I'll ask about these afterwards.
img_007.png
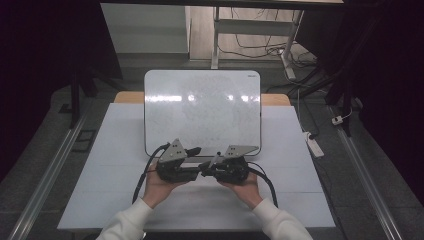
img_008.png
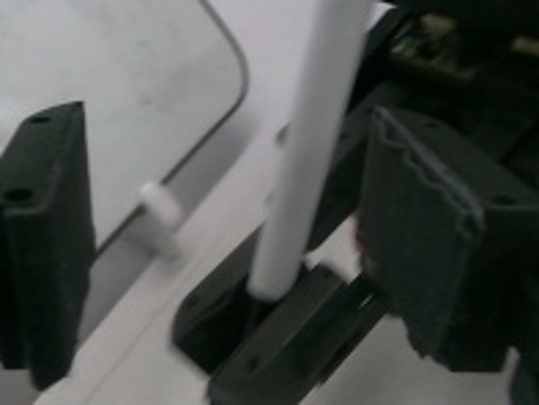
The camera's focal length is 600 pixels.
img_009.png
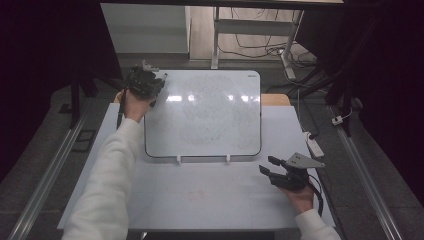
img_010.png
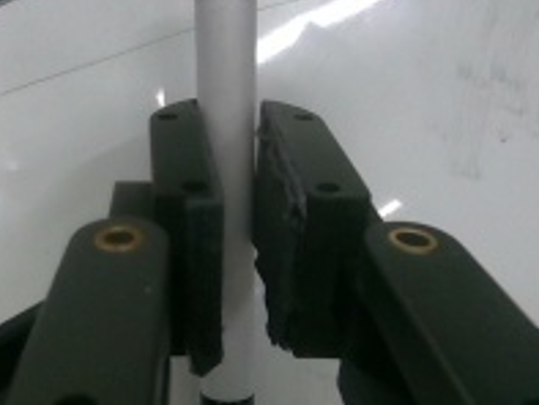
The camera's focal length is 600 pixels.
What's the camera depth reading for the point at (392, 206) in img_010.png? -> 132 mm or so.
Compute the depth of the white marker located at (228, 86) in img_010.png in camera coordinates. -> Roughly 102 mm from the viewpoint.
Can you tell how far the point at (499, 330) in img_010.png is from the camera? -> Looks like 66 mm.
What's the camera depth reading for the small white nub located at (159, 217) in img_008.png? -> Maybe 255 mm.
